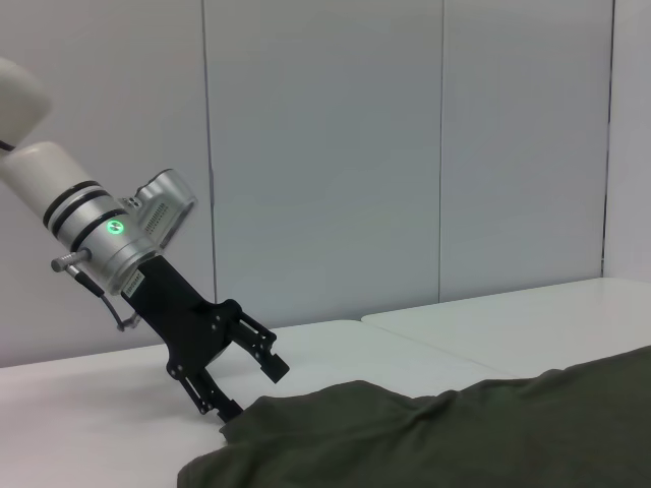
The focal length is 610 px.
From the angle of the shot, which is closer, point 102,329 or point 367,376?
point 367,376

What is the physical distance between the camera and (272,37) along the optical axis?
87.0 cm

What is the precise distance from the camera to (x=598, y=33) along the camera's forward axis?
1.185m

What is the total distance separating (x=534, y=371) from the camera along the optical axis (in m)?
0.690

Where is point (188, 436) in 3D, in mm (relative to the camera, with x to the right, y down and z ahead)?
(-122, 164, 532)

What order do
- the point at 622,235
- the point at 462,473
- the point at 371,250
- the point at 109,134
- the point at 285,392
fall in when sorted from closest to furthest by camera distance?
1. the point at 462,473
2. the point at 285,392
3. the point at 109,134
4. the point at 371,250
5. the point at 622,235

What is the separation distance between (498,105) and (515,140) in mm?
75

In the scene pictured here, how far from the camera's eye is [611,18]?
1198mm

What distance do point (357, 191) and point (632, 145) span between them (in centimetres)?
59.2

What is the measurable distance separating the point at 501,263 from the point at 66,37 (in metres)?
0.798

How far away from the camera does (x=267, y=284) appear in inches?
35.98

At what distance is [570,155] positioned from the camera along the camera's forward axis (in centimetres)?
119.0

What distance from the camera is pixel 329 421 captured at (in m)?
0.535

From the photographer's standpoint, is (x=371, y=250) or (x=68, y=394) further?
(x=371, y=250)

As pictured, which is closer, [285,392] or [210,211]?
[285,392]

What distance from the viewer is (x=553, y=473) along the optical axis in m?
0.441

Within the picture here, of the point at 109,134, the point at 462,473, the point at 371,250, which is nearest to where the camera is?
the point at 462,473

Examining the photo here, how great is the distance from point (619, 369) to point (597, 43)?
75.7 cm

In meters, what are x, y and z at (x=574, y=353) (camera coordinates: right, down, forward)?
(0.294, 0.131, 0.752)

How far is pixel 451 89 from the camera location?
1033 mm

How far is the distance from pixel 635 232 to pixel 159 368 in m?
0.939

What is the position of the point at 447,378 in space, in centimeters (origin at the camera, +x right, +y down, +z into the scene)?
(12.5, 14.4, 66.7)

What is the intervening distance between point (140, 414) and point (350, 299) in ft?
1.510
